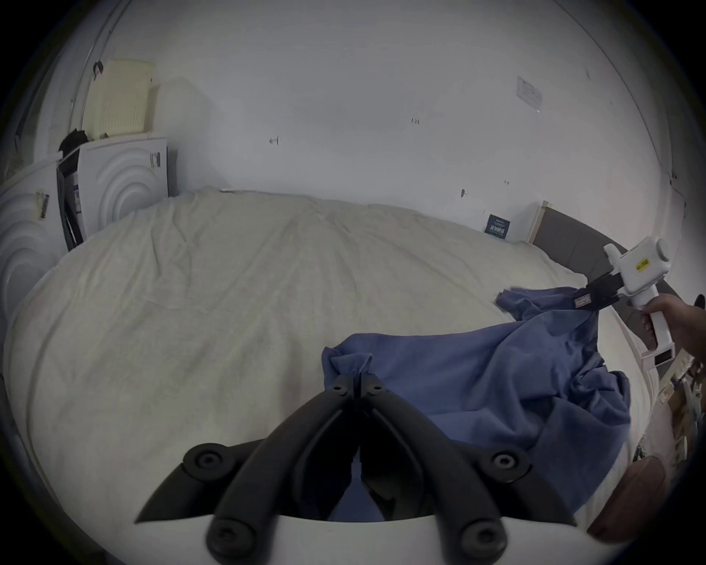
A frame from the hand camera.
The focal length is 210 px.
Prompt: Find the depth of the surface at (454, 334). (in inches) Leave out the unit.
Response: 8.8

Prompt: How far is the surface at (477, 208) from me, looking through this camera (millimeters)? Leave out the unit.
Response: 987

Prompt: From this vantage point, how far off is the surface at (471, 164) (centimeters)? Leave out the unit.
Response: 86.4

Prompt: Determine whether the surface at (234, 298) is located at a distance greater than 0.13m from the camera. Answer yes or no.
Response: yes

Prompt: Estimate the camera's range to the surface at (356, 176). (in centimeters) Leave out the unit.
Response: 91.4

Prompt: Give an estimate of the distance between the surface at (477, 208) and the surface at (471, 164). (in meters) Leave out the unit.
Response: 0.248

